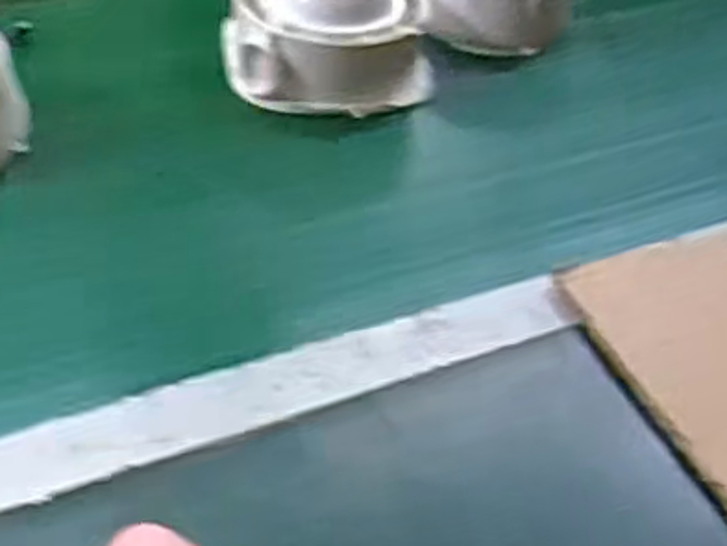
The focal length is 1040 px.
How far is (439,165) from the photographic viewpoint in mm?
657

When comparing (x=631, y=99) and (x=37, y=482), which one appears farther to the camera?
(x=631, y=99)

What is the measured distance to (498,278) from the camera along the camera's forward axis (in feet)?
2.007

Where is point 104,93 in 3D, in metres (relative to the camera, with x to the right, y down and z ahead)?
(-0.172, -0.119, 0.680)

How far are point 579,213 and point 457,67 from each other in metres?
0.177

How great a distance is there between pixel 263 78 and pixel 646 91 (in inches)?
11.65

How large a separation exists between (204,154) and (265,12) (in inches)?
3.93

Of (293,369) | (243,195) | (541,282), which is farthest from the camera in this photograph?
(243,195)

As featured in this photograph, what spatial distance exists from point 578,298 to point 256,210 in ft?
0.706

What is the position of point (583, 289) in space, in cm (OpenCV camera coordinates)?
(11.4, 0.9, 54.3)

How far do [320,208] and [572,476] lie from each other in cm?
25.3

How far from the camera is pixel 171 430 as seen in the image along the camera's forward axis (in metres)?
0.457

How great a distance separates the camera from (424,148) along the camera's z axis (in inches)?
26.30

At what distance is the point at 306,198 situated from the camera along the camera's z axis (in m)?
0.651

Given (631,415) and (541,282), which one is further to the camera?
(541,282)

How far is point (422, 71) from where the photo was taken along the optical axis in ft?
2.363

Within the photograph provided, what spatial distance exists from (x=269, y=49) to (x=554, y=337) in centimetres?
26.5

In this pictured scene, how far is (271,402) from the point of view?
0.475 meters

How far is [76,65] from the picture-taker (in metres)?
0.687

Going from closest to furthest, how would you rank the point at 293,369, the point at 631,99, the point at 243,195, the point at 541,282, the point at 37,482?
the point at 37,482 → the point at 293,369 → the point at 541,282 → the point at 243,195 → the point at 631,99

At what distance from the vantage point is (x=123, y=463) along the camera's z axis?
444 millimetres

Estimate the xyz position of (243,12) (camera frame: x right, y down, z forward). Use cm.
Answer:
(-7.8, -17.0, 67.3)

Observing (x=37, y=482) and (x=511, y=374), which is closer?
(x=37, y=482)
